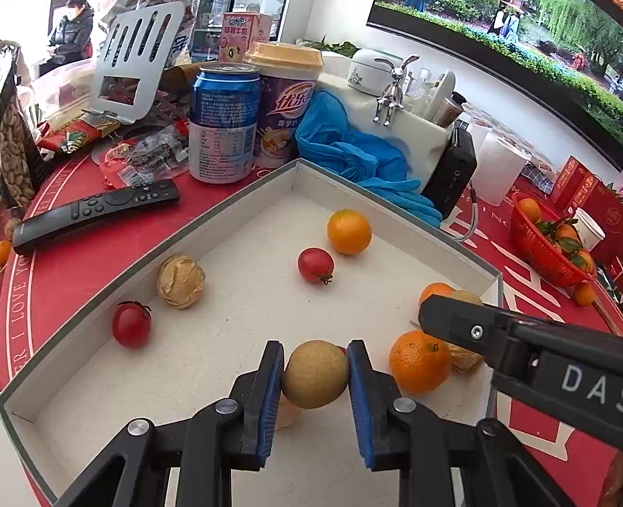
**Judge whether point (362, 113) lies more than 4.5 in away from the camera. Reply YES or NO.**
YES

**Along the optical axis, what's the offset from point (285, 320) to point (485, 160)?**
8.2 in

**Measure how far point (345, 368) and point (485, 160) are from each other.**
16.8 in

**What is the Euclidean distance between point (141, 303) and point (317, 388)?**
4.7 in

**Tell me if point (141, 303) is beyond 4 in from the camera. Reply YES or NO.**
YES

**What's the z-distance of point (317, 388) from the camera?**
3.8 in

**How far does the camera sit from point (345, 368)?**
4.1 in

